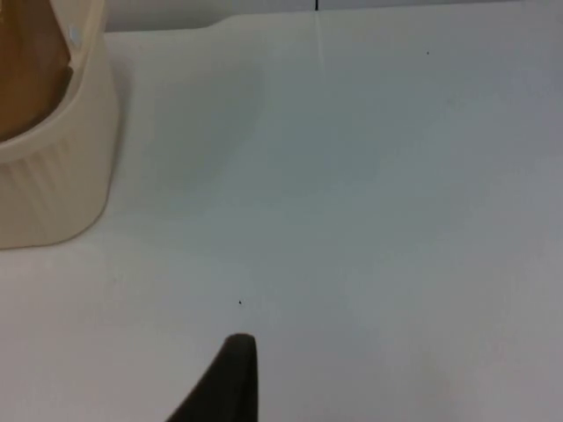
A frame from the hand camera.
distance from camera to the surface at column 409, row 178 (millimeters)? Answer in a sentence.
Looking through the camera, the surface at column 409, row 178 is about 524 millimeters away.
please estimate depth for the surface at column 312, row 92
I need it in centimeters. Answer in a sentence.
From where the picture was taken, the surface at column 312, row 92 is about 61.7 centimeters away.
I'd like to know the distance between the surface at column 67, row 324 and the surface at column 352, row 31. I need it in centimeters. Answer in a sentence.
The actual distance between the surface at column 67, row 324 and the surface at column 352, row 31 is close to 49.9 centimeters.
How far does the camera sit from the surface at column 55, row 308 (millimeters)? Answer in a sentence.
Looking through the camera, the surface at column 55, row 308 is about 441 millimeters away.
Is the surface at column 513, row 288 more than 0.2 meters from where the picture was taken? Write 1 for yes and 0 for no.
1
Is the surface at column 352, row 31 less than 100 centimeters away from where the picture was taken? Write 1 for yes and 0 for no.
1
